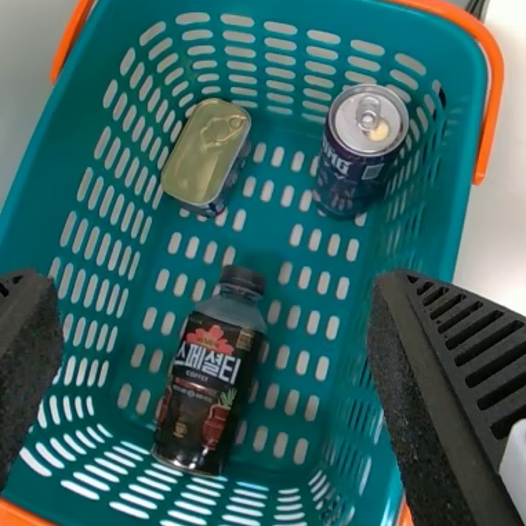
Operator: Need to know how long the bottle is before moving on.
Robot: Around 6.4 inches, longest side.
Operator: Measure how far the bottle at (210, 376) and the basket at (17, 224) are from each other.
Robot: Best guess: 7.3 inches.
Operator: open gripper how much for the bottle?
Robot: Close to 2.6 inches.
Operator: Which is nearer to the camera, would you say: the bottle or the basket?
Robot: Pretty sure it's the basket.
